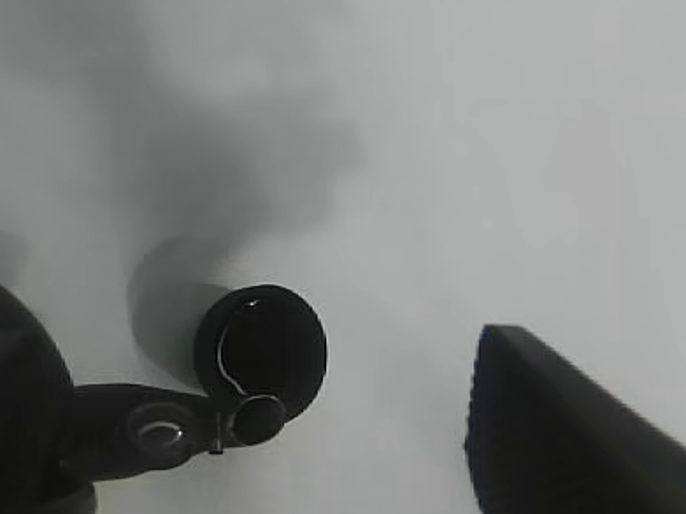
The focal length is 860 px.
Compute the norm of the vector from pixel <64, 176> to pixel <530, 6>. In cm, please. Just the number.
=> 27.5
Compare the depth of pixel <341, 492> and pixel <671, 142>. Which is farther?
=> pixel <671, 142>
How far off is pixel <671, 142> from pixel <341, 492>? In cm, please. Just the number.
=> 27.8
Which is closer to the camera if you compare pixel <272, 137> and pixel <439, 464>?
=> pixel <439, 464>
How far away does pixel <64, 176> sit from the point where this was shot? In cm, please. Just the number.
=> 32.5
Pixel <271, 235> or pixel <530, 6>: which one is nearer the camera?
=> pixel <271, 235>
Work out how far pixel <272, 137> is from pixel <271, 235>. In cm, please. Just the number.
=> 4.4
